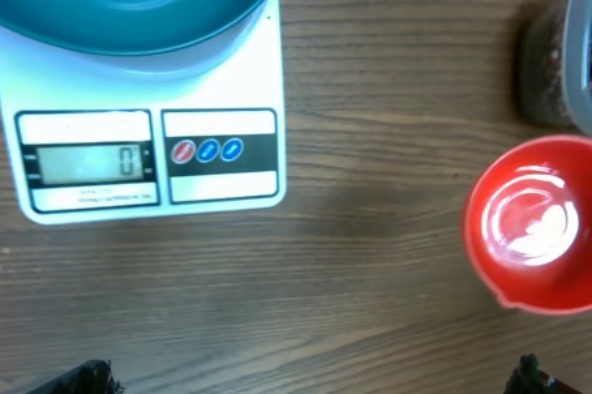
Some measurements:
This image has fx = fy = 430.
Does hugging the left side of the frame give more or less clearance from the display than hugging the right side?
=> Less
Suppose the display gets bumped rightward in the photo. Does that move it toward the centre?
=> Yes
